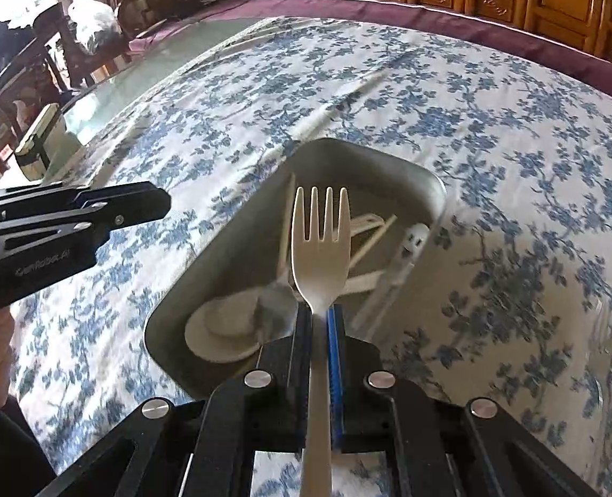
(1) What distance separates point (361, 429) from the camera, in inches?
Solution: Close to 2.7 in.
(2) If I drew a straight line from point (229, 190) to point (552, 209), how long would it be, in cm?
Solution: Just about 31.4 cm.
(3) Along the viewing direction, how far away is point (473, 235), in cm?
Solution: Around 24.5 cm.
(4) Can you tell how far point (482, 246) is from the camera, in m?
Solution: Point (482, 246) sits about 0.238 m away.
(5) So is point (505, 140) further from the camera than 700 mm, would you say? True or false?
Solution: false
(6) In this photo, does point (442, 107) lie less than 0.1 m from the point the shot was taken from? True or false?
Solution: false
